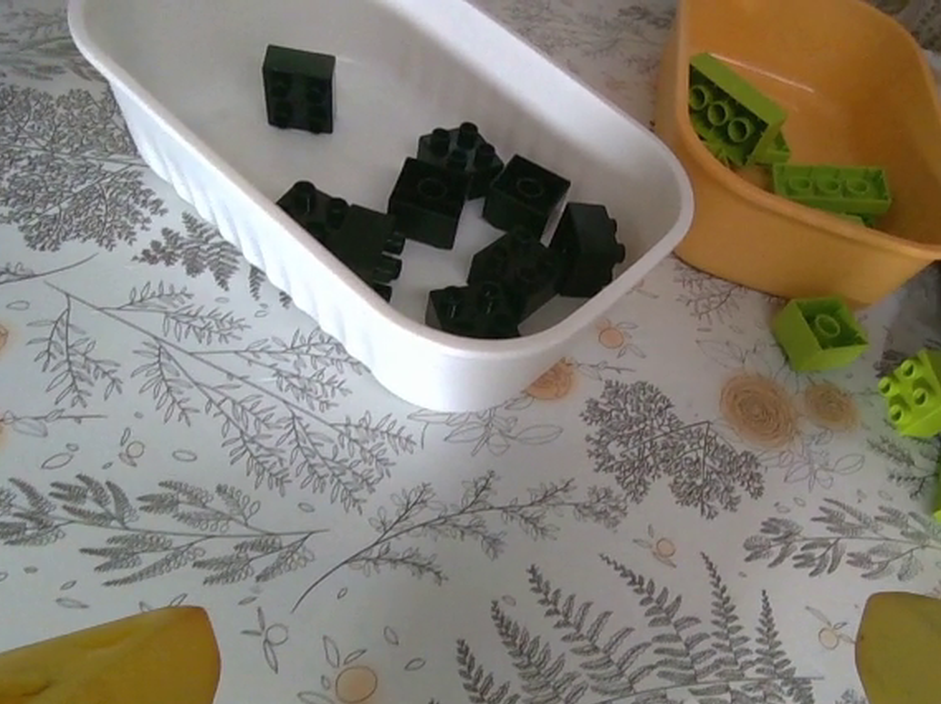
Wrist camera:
If the gripper slid straight sideways into the lime green brick located at (817, 331), which side of the lime green brick located at (817, 331), as the camera sees it, would take the hit, left or right? left
For someone behind the camera facing the same way, is the lime green brick located at (817, 331) on their right-hand side? yes
